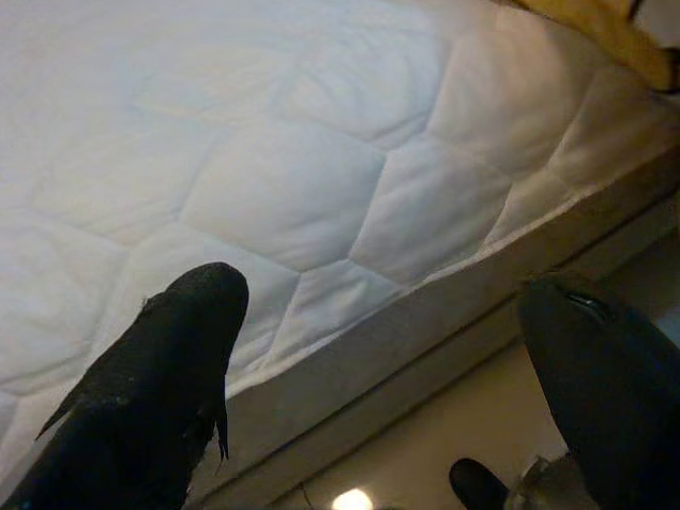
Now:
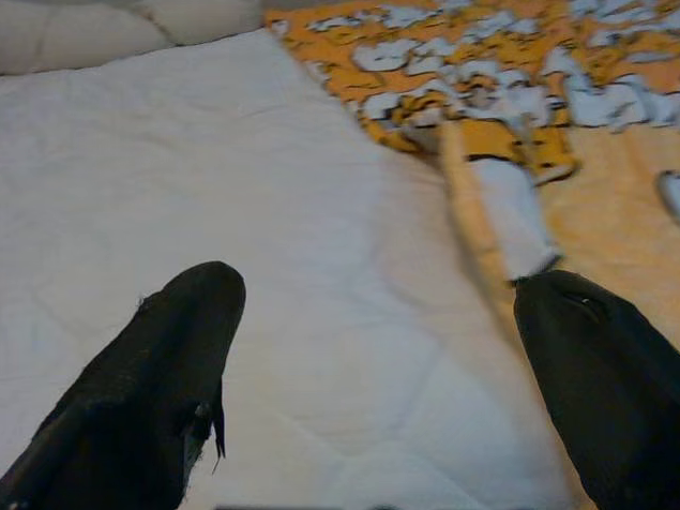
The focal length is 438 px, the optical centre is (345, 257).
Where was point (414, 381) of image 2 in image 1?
[202, 171]
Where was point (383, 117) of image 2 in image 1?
out of view
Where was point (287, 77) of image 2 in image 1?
out of view
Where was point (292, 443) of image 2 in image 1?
[83, 252]
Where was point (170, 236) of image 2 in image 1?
out of view
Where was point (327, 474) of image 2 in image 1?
[120, 270]
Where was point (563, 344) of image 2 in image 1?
on the gripper
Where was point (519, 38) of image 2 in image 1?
out of view
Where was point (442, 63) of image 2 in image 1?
out of view
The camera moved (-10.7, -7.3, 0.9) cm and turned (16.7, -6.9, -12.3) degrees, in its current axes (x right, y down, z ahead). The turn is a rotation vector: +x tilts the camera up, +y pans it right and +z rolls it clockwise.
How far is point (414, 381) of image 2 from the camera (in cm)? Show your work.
Match in image 1: (202, 171)
Lens distortion: small
Corrected for the turn = (202, 171) rotated by (-16.7, 6.9, 12.3) degrees = (268, 278)
Shift in x = 268 - 414 = -146 px
Pixels from centre = 268 - 345 = -77 px
Depth = (focal length * move right - pixels from centre * move ahead) / shift = (438 * (-10.7) - (-77) * 0.9) / (-146) = (-4686.6 - (-69.3)) / (-146) = -4617.3 / (-146) = 31.6 cm
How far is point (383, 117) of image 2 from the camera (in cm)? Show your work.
Match in image 1: out of view, so can't triangulate
Depth: about 60.0 cm
